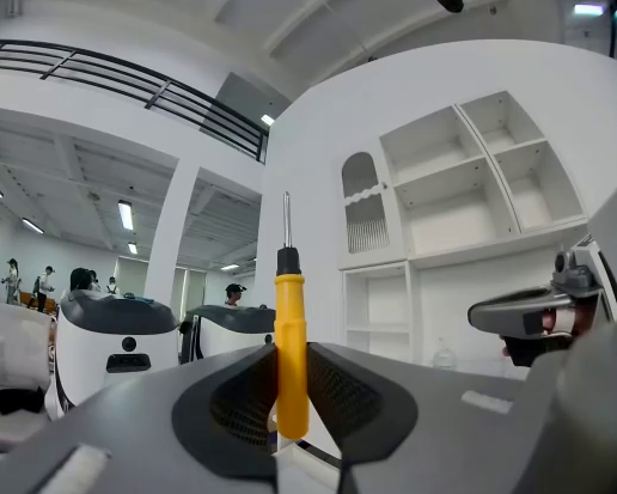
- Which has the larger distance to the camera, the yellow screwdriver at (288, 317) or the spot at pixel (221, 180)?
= spot at pixel (221, 180)
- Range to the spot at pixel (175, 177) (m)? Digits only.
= 1.27
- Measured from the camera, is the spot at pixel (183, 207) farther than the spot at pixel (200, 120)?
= no
